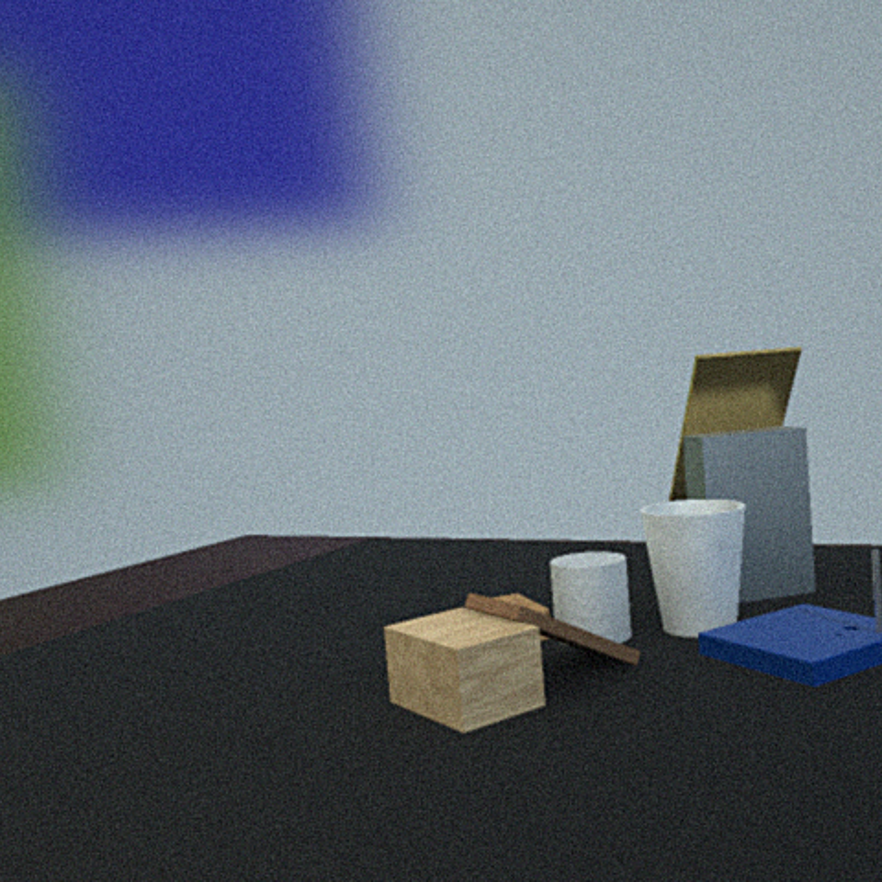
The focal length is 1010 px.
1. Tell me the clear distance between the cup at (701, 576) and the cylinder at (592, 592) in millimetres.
20
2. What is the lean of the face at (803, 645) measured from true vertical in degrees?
90
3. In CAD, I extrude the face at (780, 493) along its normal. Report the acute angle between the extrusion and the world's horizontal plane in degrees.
0
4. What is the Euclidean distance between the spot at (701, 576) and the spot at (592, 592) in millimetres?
87
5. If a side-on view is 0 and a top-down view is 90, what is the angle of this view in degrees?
4
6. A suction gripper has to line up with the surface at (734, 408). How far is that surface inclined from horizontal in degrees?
59
